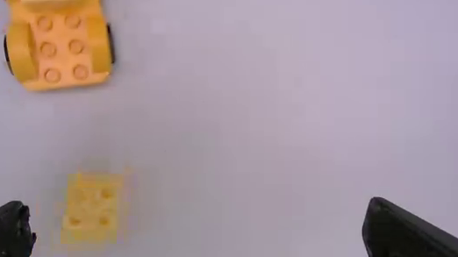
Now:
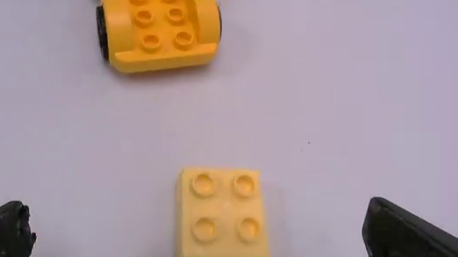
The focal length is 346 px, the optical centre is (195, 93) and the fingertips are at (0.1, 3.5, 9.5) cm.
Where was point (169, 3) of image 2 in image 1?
[71, 30]
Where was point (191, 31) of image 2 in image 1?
[88, 61]
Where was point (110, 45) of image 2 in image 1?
[14, 73]
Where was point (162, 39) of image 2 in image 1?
[62, 71]
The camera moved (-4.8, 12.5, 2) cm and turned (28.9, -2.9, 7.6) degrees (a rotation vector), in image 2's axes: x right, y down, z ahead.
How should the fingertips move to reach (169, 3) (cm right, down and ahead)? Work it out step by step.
Same point in image 1: (71, 30)
Lens distortion: small
Corrected for the turn = (71, 30) rotated by (-28.9, 2.9, -7.6) degrees = (90, 225)
Disparity in y = 225 - 3 = 222 px
Pixels from centre = 225 - 93 = 132 px
Depth = (focal length * move down - pixels from centre * move ahead) / disparity = (346 * 12.5 - 132 * 2) / 222 = (4325 - 264) / 222 = 4061 / 222 = 18.3 cm
Right of the camera = (x - centre x) * depth / focal length = (169 - 195) * 18.3 / 346 = -1.4 cm
Down from the camera = (y - centre y) * depth / focal length = (3 - 93) * 18.3 / 346 = -4.8 cm
Offset = (right, down, depth) - fingertips = (-1.4, -4.8, 18.3) - (0.1, 3.5, 9.5) = (-1.5, -8.3, 8.8) cm
If I closed now, would that point be between the fingertips? no
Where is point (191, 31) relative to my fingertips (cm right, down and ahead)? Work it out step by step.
Same point in image 1: (88, 61)
Lens distortion: small
Corrected for the turn = (88, 61) rotated by (-28.9, 2.9, -7.6) degrees = (107, 258)
Disparity in y = 258 - 31 = 227 px
Pixels from centre = 258 - 93 = 165 px
Depth = (focal length * move down - pixels from centre * move ahead) / disparity = (346 * 12.5 - 165 * 2) / 227 = (4325 - 330) / 227 = 3995 / 227 = 17.6 cm
Right of the camera = (x - centre x) * depth / focal length = (191 - 195) * 17.6 / 346 = -0.2 cm
Down from the camera = (y - centre y) * depth / focal length = (31 - 93) * 17.6 / 346 = -3.2 cm
Offset = (right, down, depth) - fingertips = (-0.2, -3.2, 17.6) - (0.1, 3.5, 9.5) = (-0.3, -6.7, 8.1) cm
If I closed now, would that point be between the fingertips? no
